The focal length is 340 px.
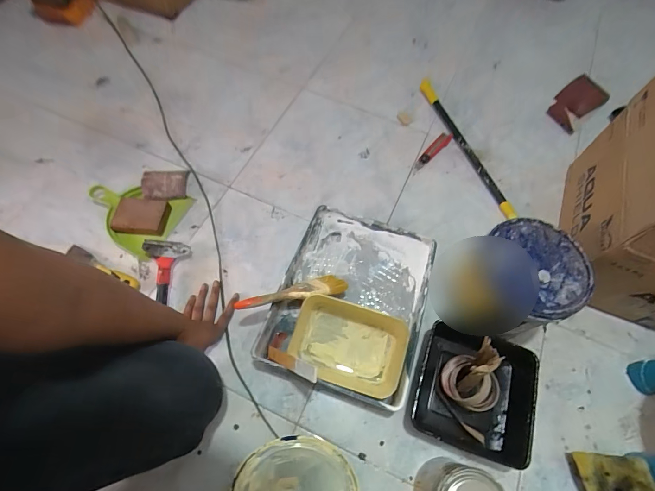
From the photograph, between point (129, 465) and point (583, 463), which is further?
point (583, 463)

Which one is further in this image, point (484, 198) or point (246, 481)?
point (484, 198)

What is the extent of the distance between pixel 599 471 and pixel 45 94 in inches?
65.57

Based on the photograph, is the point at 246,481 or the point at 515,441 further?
the point at 515,441

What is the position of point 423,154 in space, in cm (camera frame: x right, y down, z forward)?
(26.4, -25.3, 93.0)

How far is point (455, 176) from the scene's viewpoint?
0.911 metres

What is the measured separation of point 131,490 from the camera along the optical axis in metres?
0.608

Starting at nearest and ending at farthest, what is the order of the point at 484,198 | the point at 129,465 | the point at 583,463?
the point at 129,465
the point at 583,463
the point at 484,198

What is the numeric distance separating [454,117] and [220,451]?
103.2cm

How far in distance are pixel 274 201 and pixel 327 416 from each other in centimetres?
50.2

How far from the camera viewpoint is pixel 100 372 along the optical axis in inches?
18.07

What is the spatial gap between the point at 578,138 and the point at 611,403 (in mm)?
742

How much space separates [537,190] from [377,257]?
51.4 cm

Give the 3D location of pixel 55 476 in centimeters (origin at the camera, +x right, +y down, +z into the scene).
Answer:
(-33.8, 28.8, 44.3)

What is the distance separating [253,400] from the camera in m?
0.661

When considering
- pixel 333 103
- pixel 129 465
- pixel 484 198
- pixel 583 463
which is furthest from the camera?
pixel 333 103

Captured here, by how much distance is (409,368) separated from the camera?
620 mm

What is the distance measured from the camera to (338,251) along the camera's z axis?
763 millimetres

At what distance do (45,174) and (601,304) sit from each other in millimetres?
1376

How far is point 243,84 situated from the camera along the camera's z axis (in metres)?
1.062

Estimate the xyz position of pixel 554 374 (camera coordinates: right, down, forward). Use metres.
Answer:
(0.460, 0.261, 0.685)

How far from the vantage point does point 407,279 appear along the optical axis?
735 mm

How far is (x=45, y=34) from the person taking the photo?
1.129 metres
